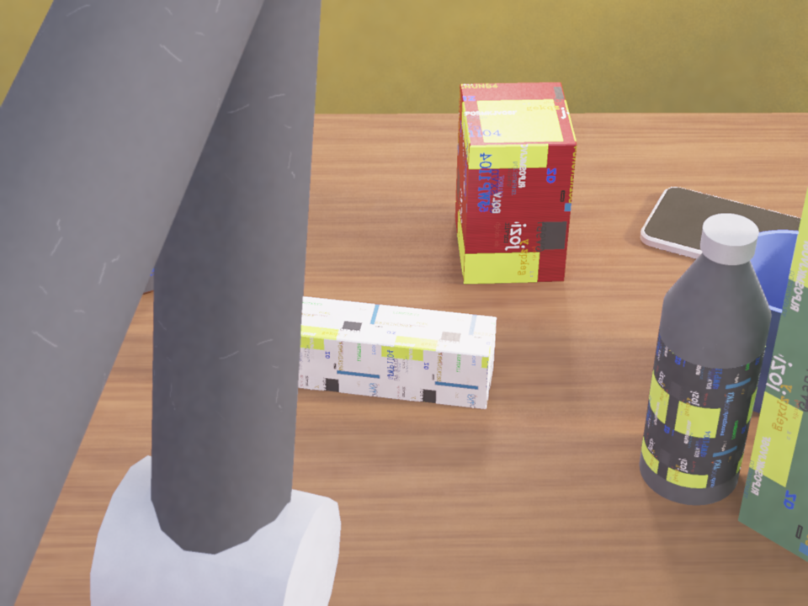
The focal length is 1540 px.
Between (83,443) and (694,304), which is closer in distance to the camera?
(694,304)

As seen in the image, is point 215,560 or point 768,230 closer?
point 215,560

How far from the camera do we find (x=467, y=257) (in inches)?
42.67

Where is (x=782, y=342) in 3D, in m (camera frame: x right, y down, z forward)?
(0.204, 0.022, 0.830)

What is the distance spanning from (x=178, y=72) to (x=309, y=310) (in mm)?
542

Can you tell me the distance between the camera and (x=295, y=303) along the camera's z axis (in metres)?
0.613

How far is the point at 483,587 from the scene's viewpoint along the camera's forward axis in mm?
880

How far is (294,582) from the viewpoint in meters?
0.642

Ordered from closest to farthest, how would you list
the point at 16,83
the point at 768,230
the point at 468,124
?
1. the point at 16,83
2. the point at 468,124
3. the point at 768,230

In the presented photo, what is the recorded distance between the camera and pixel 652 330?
3.480ft

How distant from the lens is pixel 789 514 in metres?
0.888

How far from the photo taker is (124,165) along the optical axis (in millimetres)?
445

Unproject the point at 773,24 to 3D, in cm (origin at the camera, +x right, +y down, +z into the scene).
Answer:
(38.3, -28.8, 159.3)

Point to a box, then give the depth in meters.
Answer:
(396, 353), 0.978 meters

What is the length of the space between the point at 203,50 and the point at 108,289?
8.6cm

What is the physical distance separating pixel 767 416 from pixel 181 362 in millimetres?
390

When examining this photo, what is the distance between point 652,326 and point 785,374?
0.228 meters

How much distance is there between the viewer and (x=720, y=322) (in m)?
0.849
